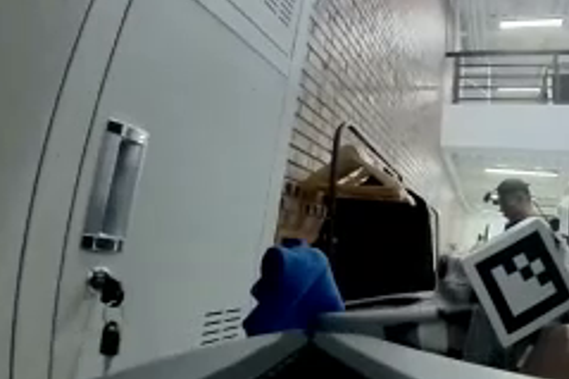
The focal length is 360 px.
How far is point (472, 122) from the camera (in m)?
5.278
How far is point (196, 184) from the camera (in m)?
0.361
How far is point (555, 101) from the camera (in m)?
4.821
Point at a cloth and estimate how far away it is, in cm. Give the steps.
Pixel: (291, 287)
Edge pixels: (251, 290), (334, 281)
Span in the image = √((334 - 251)² + (290 - 281)²) = 83 px
True span ≈ 6.6 cm
Distance from the camera = focal length × true span / span in the image = 360 × 6.6 / 83 = 28.6 cm
